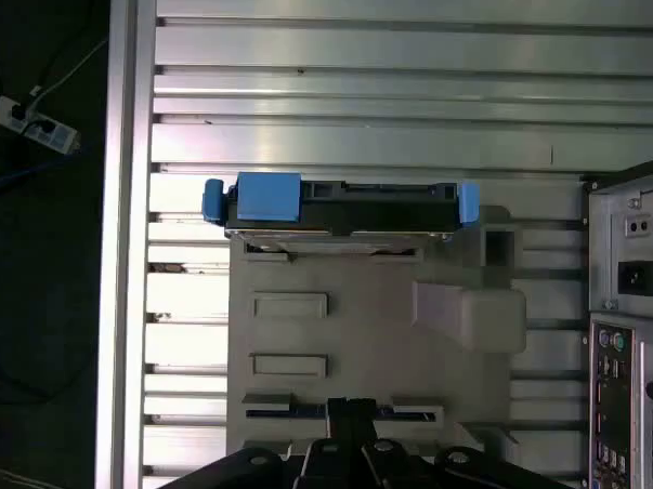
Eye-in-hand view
How much distance separates the camera from pixel (x=558, y=414)?
=> 334 millimeters
How far does the camera sit from pixel (x=36, y=11)?
=> 1186 millimeters
How far into the scene is pixel (x=630, y=10), counting from the camera?
=> 351 millimeters
Could you check which is nearer to the camera, pixel (x=586, y=290) or pixel (x=41, y=307)?
=> pixel (x=586, y=290)
In the actual world, pixel (x=630, y=10) is how far from pixel (x=290, y=271)?
=> 345 millimeters
please estimate depth for pixel (x=242, y=30)
=> 348 millimeters
Pixel (x=290, y=271) — depth?
=> 328 millimeters
